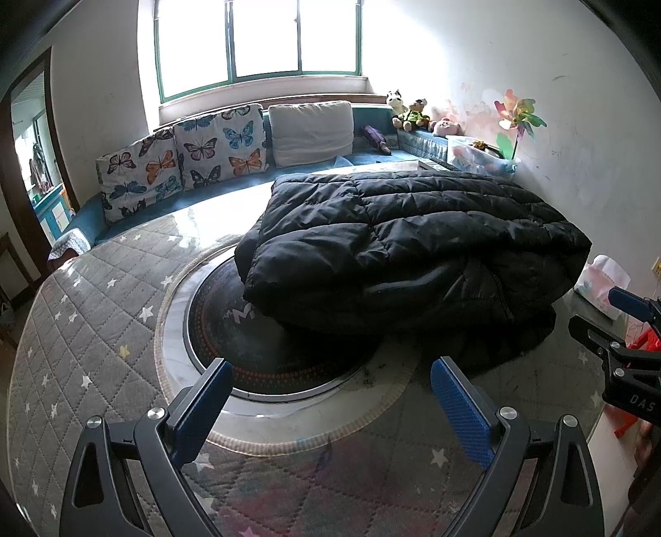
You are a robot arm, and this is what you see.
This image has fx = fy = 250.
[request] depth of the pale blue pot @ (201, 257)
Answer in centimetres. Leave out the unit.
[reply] Not in frame
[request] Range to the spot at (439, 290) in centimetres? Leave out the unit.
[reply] 18.8
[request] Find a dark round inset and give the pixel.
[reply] (248, 343)
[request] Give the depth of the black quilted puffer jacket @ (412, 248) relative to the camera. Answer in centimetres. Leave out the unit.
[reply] 20.4
